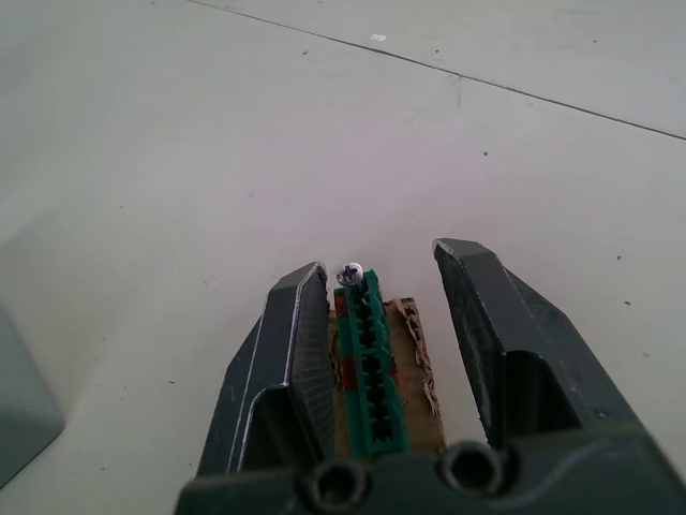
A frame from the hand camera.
lens-to-spot at pixel (x=453, y=92) distance: 0.161 m
more distant: the spot at pixel (x=479, y=285) or the small screw located at (x=349, y=274): The small screw located at (x=349, y=274)
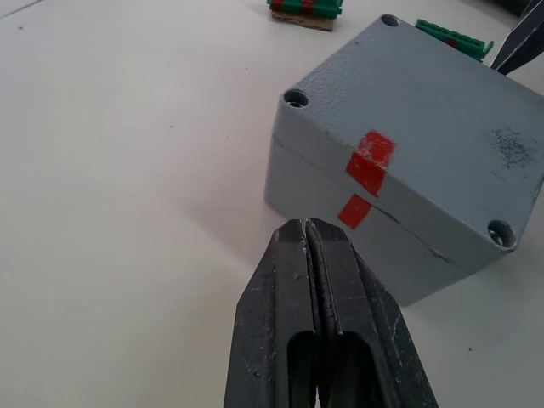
lens-to-spot at pixel (x=279, y=13) distance: 0.218 m
more distant: the spot at pixel (x=349, y=113) or the spot at pixel (x=284, y=201): The spot at pixel (x=284, y=201)
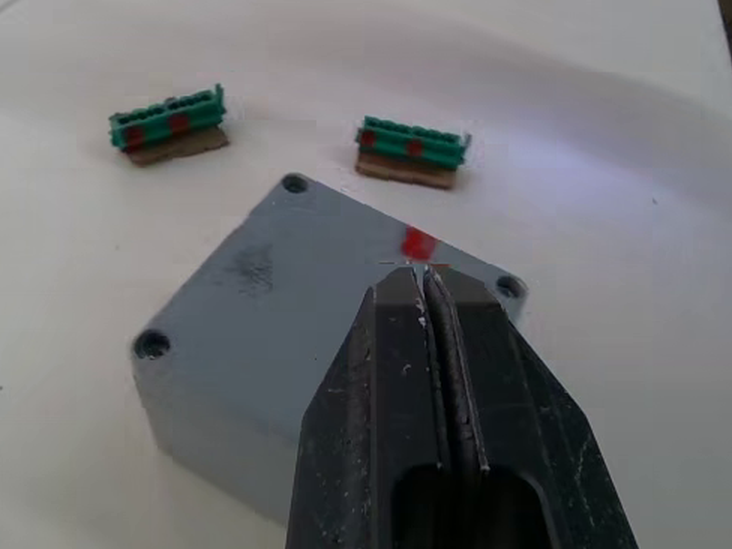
lens-to-spot at pixel (x=425, y=180) distance: 0.255 m
more distant: the spot at pixel (x=303, y=125) or the spot at pixel (x=294, y=300): The spot at pixel (x=303, y=125)
